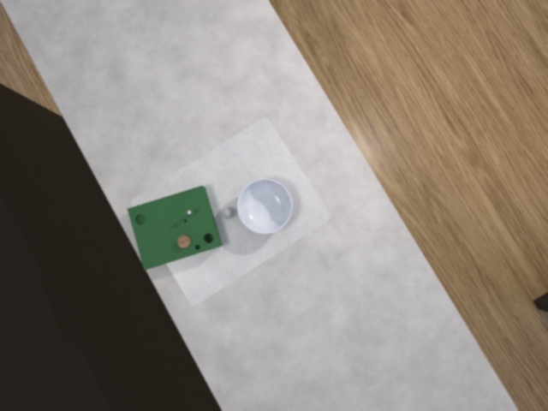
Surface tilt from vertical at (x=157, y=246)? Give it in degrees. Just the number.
90

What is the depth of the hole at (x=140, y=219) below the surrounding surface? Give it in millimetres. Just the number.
8

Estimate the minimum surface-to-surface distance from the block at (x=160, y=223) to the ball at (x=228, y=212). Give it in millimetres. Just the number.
19

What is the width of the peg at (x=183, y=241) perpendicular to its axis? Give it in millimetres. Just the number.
25

